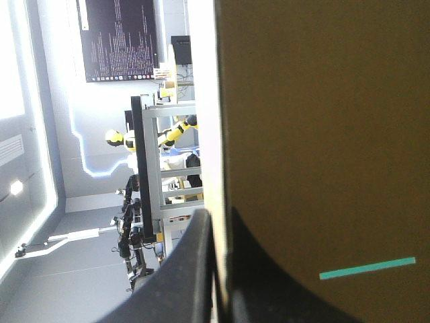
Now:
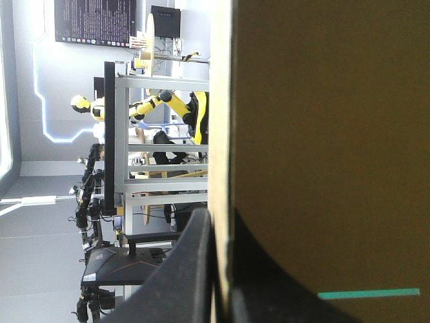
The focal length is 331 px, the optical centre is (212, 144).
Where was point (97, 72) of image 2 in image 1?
[128, 105]
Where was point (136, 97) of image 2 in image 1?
[165, 125]
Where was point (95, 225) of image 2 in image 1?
[137, 253]
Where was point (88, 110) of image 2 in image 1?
[121, 142]
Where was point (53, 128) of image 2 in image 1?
[92, 163]
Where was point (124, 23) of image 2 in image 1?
[147, 57]
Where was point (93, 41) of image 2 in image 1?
[121, 77]
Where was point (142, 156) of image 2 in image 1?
[176, 181]
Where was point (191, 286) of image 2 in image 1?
on the gripper
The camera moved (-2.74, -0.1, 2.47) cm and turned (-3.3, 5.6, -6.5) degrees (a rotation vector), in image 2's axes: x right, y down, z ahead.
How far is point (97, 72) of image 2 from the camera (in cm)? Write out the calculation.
In image 1: (128, 105)
Lens distortion: small
With the camera's turn undone = (128, 105) rotated by (3.3, -5.6, 6.5) degrees = (98, 73)
Parallax in x = 98 - 97 = 1 px, too small to triangulate
Depth ≈ 543.8 cm
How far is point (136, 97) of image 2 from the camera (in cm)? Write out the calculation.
In image 1: (165, 125)
Lens distortion: small
With the camera's turn undone = (165, 125) rotated by (3.3, -5.6, 6.5) degrees = (135, 98)
Parallax in x = 135 - 136 = -1 px, too small to triangulate
Depth ≈ 414.9 cm
